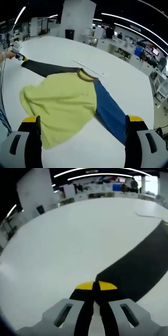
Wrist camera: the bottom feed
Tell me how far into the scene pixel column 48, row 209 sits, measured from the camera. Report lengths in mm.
Depth: 2019 millimetres.
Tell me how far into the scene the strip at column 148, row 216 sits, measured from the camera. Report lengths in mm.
Depth: 259 millimetres.
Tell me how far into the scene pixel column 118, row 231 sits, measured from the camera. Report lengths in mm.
Depth: 220 millimetres.
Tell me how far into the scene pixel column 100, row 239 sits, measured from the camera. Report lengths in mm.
Depth: 214 millimetres.
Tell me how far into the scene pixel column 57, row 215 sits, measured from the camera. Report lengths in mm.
Depth: 511 millimetres.
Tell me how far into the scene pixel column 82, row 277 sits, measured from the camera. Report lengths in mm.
Depth: 151 millimetres.
